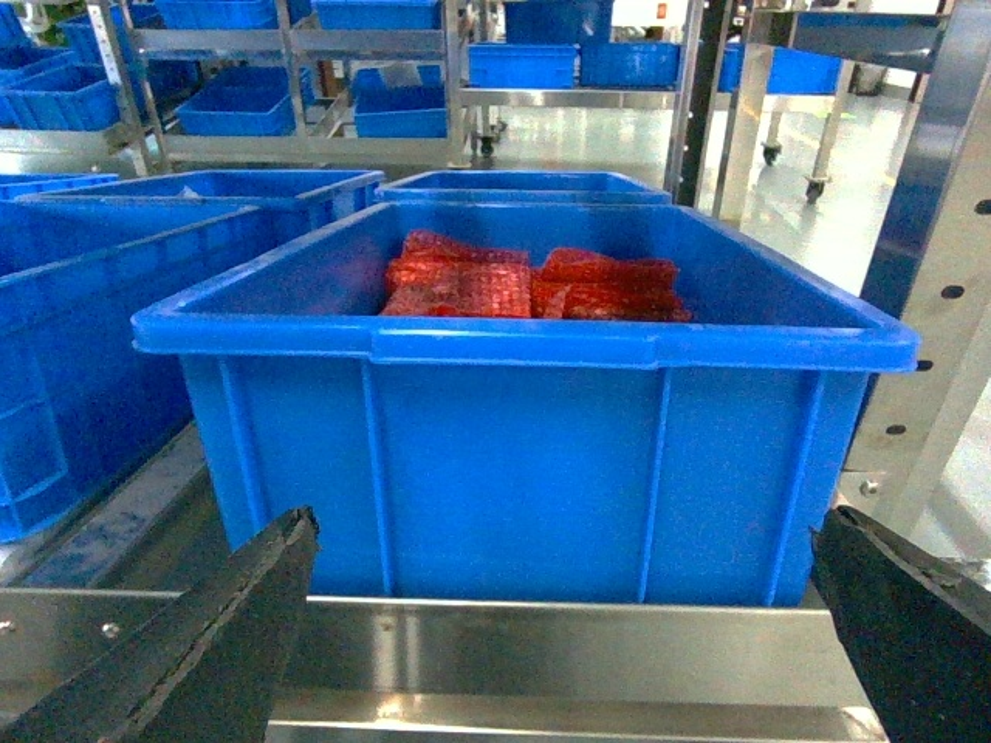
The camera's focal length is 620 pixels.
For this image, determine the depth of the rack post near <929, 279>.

36.5 centimetres

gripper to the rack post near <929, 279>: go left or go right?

right

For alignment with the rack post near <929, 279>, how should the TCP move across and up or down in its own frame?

23.5 centimetres right, then 5.9 centimetres down

